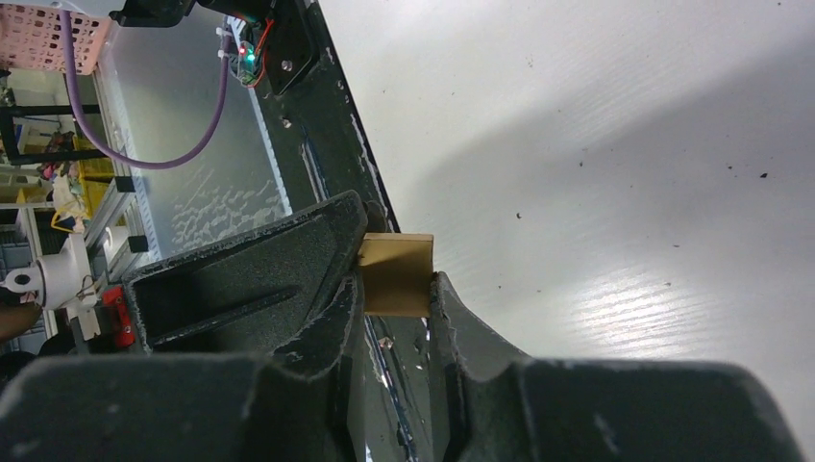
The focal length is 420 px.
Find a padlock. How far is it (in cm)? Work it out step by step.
Position in the image: (396, 260)
Opposite edges: (395, 315), (397, 233)
Size in pixels = √((397 − 395)² + (315 − 233)²) = 82 px
Real size ≈ 3.0 cm
Distance = focal length × real size ÷ size in pixels = 420 × 3.0 ÷ 82 = 15.4 cm
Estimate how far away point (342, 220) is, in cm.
13.8
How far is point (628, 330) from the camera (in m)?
0.23
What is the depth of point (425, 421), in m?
0.33
